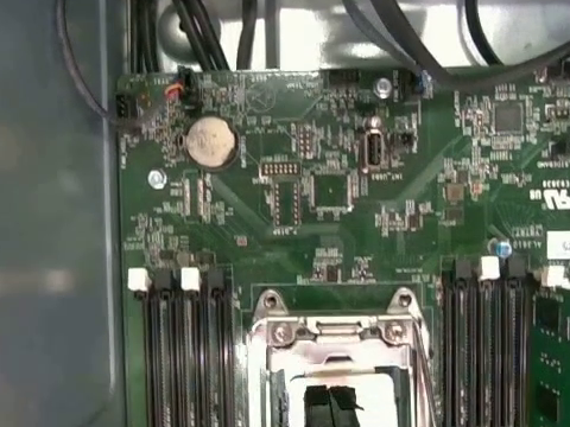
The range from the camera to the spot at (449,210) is 19.3 cm.
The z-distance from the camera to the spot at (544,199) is 19.1 cm.
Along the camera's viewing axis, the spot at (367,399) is 18.4 cm out.
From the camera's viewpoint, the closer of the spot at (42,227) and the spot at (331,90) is the spot at (42,227).
